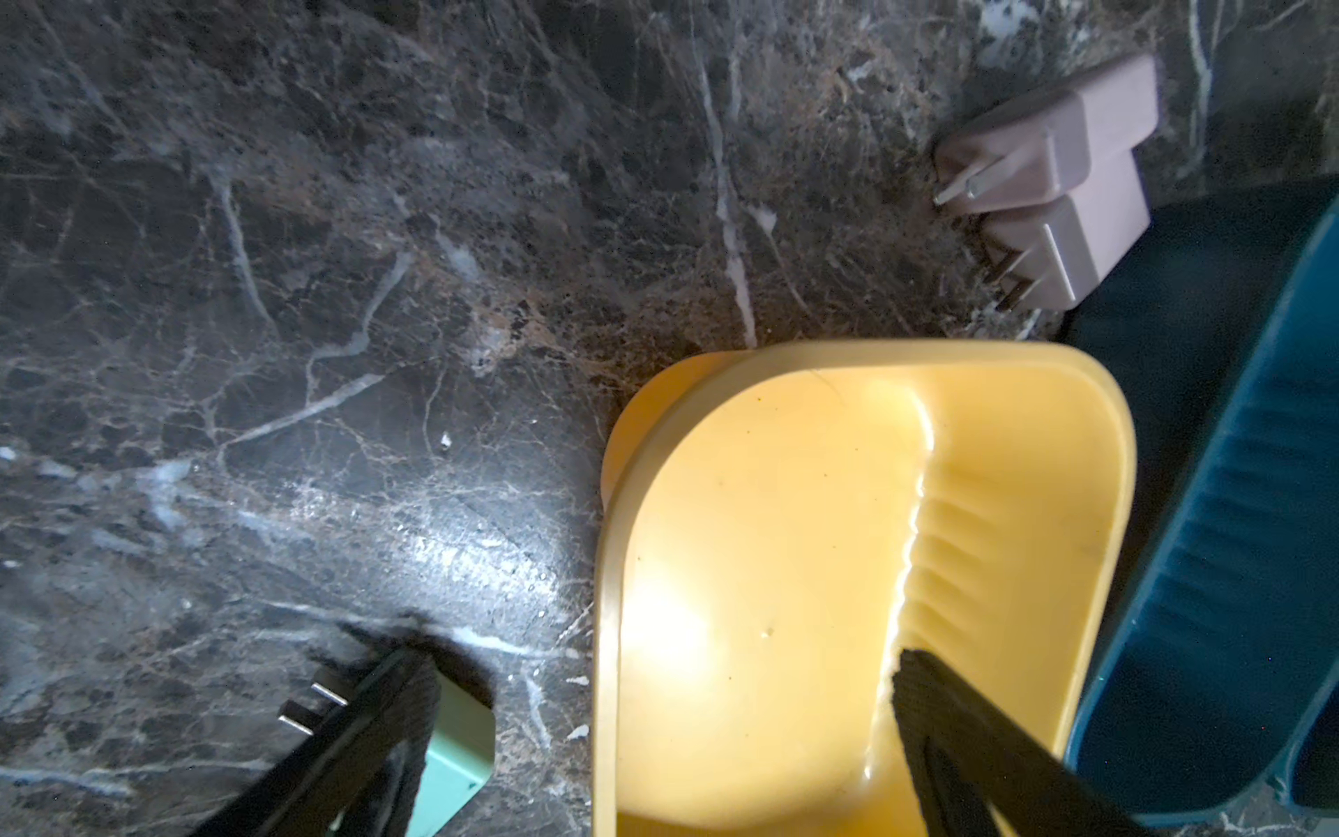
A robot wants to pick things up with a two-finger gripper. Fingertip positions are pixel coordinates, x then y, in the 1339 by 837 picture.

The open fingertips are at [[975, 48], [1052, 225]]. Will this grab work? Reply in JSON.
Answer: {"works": true}

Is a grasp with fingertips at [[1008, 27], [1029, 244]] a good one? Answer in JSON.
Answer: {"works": true}

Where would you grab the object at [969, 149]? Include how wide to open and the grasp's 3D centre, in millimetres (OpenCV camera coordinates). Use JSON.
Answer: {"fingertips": [[974, 80], [1009, 229]], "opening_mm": 50, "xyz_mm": [117, -82, 165]}

